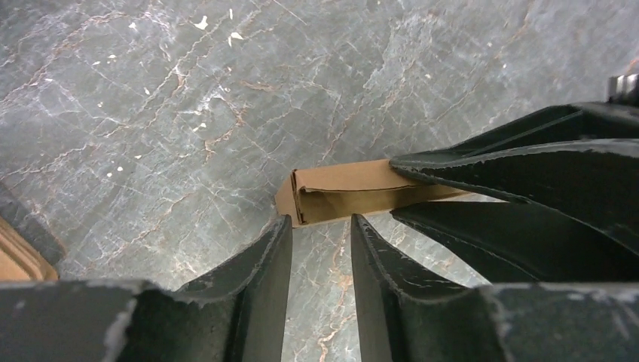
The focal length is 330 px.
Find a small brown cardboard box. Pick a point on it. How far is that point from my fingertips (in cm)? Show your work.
Where the fingertips would meet: at (320, 222), depth ≈ 14.9 cm
Small brown cardboard box: at (329, 192), depth ≈ 15.7 cm
Forward = object depth − fingertip depth = 15.7 − 14.9 = 0.8 cm
Right of the fingertips ≈ 0.4 cm
Down from the fingertips ≈ -1.3 cm
Distance = √(forward² + right² + down²) = √(0.8² + 0.4² + (-1.3)²) = 1.6 cm
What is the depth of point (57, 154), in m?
0.206
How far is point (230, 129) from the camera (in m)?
0.233
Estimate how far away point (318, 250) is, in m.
0.239
